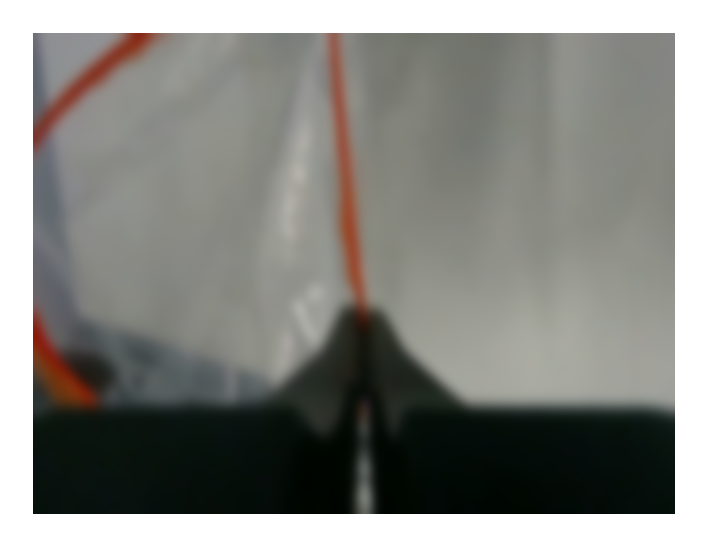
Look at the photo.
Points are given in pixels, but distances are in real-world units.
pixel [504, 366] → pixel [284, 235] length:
0.192 m
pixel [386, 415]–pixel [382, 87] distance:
0.270 m
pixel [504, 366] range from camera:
0.286 m
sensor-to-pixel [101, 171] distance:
0.578 m
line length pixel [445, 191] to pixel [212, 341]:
0.294 m
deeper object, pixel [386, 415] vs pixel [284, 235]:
pixel [284, 235]
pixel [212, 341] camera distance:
0.483 m
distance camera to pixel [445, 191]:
0.290 m
